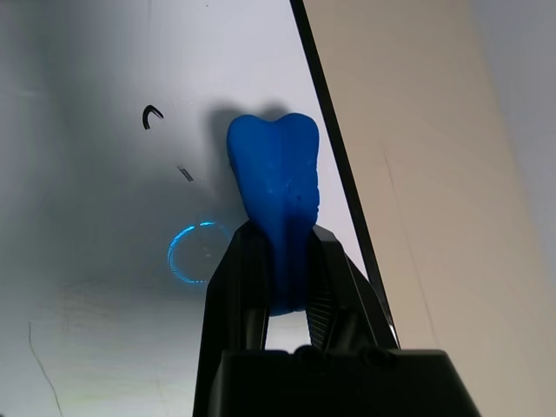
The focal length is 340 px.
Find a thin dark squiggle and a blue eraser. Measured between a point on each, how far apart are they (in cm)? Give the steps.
Thin dark squiggle: at (37, 360), depth ≈ 13.9 cm
Blue eraser: at (273, 155), depth ≈ 11.9 cm
Difference in the image plane ≈ 12.6 cm
Depth difference = 13.9 − 11.9 = 2.0 cm
Straight-line distance = √(difference in the image plane² + depth difference²) = √(12.6² + 2.0²) = 12.8 cm
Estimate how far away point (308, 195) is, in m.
0.121
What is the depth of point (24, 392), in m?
0.138
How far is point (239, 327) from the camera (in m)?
0.078
